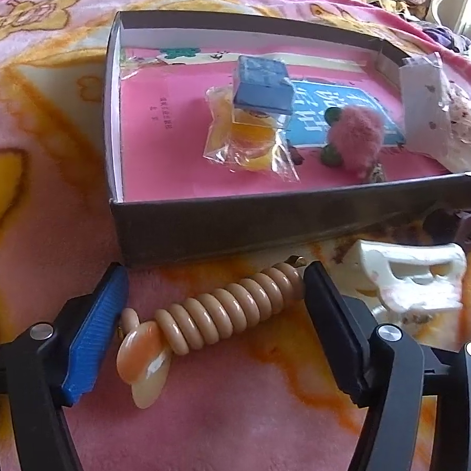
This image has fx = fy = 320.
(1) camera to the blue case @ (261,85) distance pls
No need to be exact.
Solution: About 16 centimetres
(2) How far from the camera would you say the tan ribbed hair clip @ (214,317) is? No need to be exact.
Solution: About 10 centimetres
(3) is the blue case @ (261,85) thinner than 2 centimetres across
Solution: No
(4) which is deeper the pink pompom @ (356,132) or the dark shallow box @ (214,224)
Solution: The pink pompom
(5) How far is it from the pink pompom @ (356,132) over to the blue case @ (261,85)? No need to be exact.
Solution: About 6 centimetres
